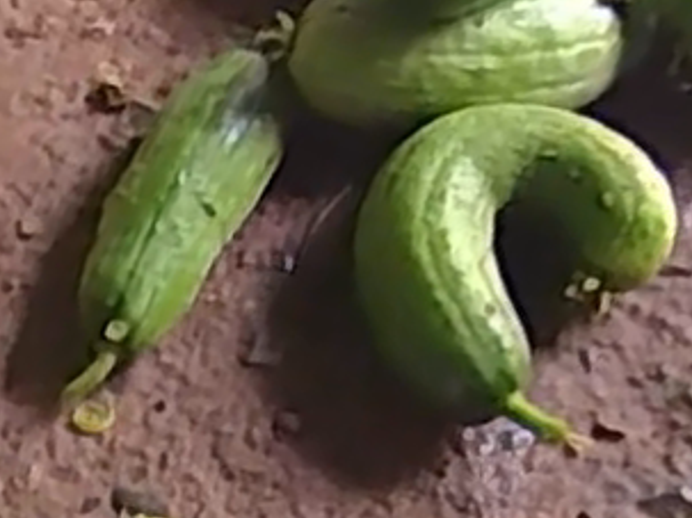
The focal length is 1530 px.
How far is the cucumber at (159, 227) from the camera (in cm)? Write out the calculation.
Endpoints: (274, 60), (62, 398)
True size ~ 16.6 cm
Apparent size = sqrt((274 - 62)**2 + (398 - 60)**2) = 399 px
Depth = focal length * true size / apparent size = 1530 * 16.6 / 399 = 63.7 cm
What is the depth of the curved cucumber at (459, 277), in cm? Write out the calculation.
Endpoints: (574, 112), (433, 405)
True size ~ 13.1 cm
Apparent size = sqrt((574 - 433)**2 + (405 - 112)**2) = 325 px
Depth = focal length * true size / apparent size = 1530 * 13.1 / 325 = 61.7 cm
